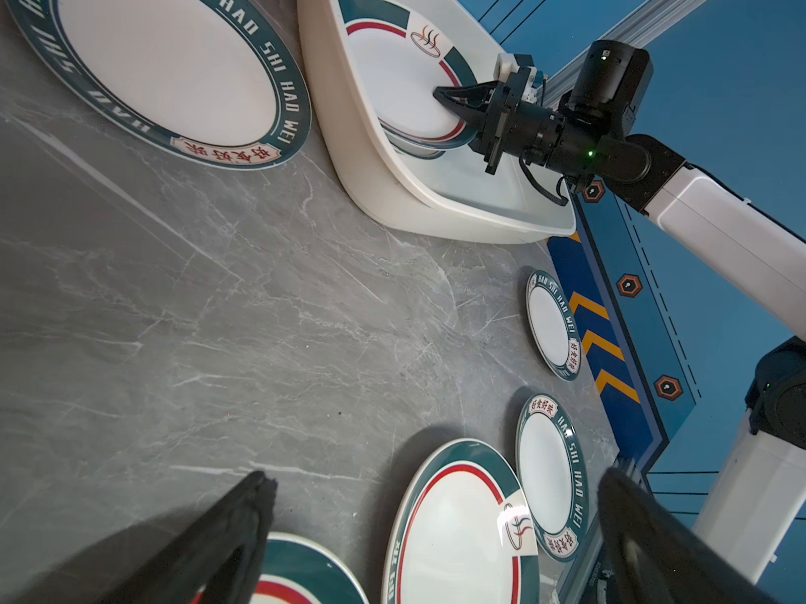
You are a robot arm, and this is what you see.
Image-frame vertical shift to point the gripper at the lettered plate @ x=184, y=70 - Up.
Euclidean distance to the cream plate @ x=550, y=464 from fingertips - 43.4 cm.
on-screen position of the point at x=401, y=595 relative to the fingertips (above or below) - Below.
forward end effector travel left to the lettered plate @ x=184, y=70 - 24.3 cm.
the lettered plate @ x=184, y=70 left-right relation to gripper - Left.
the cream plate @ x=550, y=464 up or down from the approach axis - Down.
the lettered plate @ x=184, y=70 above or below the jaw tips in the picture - Above.
